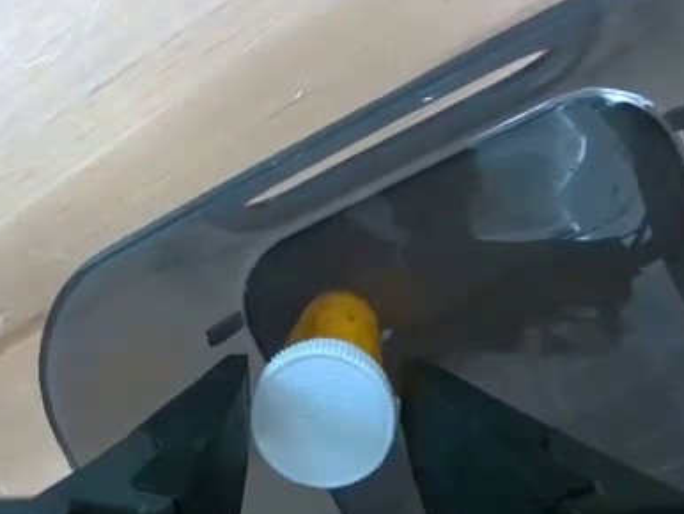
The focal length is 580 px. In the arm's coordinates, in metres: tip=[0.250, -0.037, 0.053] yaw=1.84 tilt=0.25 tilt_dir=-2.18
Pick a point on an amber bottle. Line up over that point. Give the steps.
Amber bottle: pixel (326, 397)
Spot straight below the gripper: (327, 380)
Error right in the picture: about 0.001 m
Error up in the picture: about 0.000 m
Picture right, in the arm's axes = (cos(yaw), sin(yaw)) = (cos(1.84), sin(1.84)) = (-0.266, 0.964)
Picture up, in the arm's axes = (-sin(yaw), cos(yaw)) = (-0.964, -0.266)
Move = error right * picture right + error up * picture up = 0.001 * (-0.266, 0.964) + 0.000 * (-0.964, -0.266) = (0.000, 0.001) m
Target = tip + move = (0.250, -0.037) + (0.000, 0.001) = (0.250, -0.036) m
Length of the move = sqrt(0.000^2 + 0.001^2) = 0.001 m
Lined up before the move (within 0.02 m)? 0.001 < 0.02, so yes
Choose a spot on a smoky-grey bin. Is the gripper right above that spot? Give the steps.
Smoky-grey bin: pixel (624, 275)
Spot straight below the gripper: (327, 380)
Error right in the picture: about 0.073 m
Error up in the picture: about 0.013 m
Picture right, in the arm's axes = (cos(yaw), sin(yaw)) = (cos(1.84), sin(1.84)) = (-0.266, 0.964)
Picture up, in the arm's axes = (-sin(yaw), cos(yaw)) = (-0.964, -0.266)
Move = error right * picture right + error up * picture up = 0.073 * (-0.266, 0.964) + 0.013 * (-0.964, -0.266) = (-0.032, 0.067) m
Target = tip + move = (0.250, -0.037) + (-0.032, 0.067) = (0.218, 0.030) m
Length of the move = sqrt((-0.032)^2 + 0.067^2) = 0.074 m
Lined up (within 0.02 m)? 0.074 >= 0.02, so no
